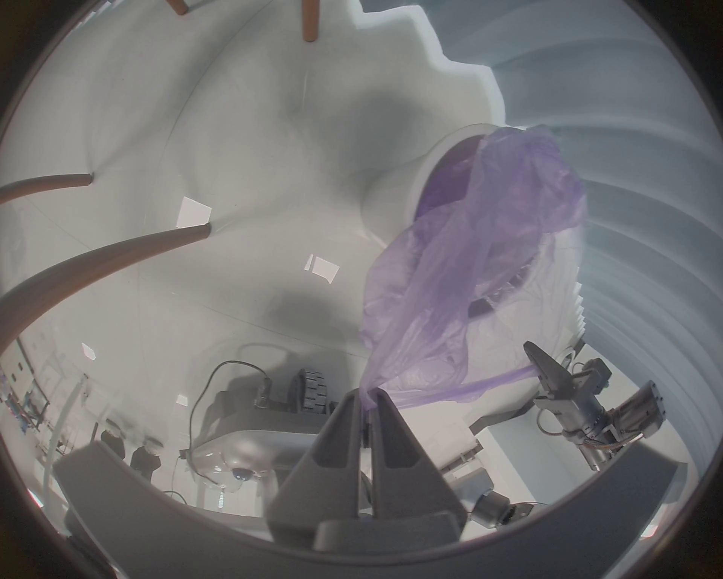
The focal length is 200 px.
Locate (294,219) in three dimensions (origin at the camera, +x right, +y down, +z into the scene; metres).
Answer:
(-0.126, -0.134, 0.345)

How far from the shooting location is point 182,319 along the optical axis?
14.04 inches

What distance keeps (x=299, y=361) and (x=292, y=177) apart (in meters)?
0.434

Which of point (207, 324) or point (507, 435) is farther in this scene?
point (507, 435)

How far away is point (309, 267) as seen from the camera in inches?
15.47

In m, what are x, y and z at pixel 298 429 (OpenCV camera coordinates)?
(-0.119, 0.262, 0.310)

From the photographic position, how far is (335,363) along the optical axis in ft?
1.719

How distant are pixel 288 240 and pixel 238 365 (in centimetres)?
35.5

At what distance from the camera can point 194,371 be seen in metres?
0.418

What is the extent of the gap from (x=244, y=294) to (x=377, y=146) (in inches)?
15.79

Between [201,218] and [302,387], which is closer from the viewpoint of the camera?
[201,218]

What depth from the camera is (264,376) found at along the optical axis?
473 mm

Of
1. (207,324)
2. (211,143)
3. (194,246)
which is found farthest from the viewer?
(207,324)

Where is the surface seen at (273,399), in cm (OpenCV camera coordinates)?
(-26.7, 33.2, 52.0)

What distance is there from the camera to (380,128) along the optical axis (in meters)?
0.303

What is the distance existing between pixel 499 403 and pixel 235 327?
5.821ft

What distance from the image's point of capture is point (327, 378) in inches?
21.25

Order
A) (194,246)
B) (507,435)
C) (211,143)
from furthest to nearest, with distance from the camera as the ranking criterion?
1. (507,435)
2. (194,246)
3. (211,143)

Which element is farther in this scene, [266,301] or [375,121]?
[266,301]

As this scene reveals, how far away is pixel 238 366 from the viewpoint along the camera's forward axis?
44.4 centimetres

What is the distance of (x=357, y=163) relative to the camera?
326mm

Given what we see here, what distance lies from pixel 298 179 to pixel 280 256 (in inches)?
5.94

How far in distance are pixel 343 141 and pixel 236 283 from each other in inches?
13.75
